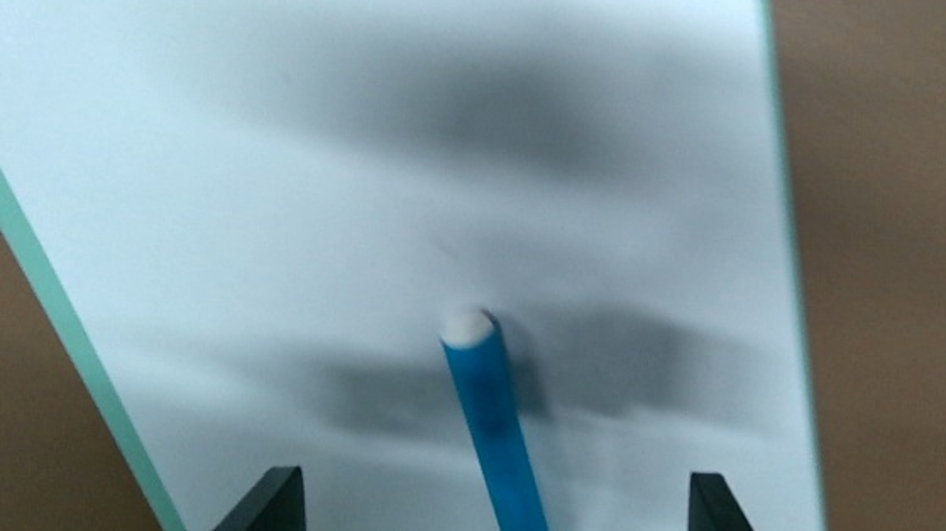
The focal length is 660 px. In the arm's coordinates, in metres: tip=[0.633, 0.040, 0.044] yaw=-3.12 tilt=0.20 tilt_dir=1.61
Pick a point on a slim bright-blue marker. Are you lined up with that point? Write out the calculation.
Slim bright-blue marker: pixel (471, 339)
Going straight down, the gripper lands at: (508, 412)
Error right in the image ~ -0.010 m
Error up in the image ~ 0.024 m
Image right, in the arm's axes = (cos(yaw), sin(yaw)) = (cos(-3.12), sin(-3.12)) = (-1.000, -0.022)
Image up, in the arm's axes = (-sin(yaw), cos(yaw)) = (0.022, -1.000)
Move = error right * image right + error up * image up = -0.010 * (-1.000, -0.022) + 0.024 * (0.022, -1.000) = (0.011, -0.024) m
Goal = tip + move = (0.633, 0.040) + (0.011, -0.024) = (0.644, 0.016) m
Distance to move = sqrt(0.011**2 + (-0.024)**2) = 0.026 m
Lined up (within 0.02 m)? 0.026 >= 0.02, so no
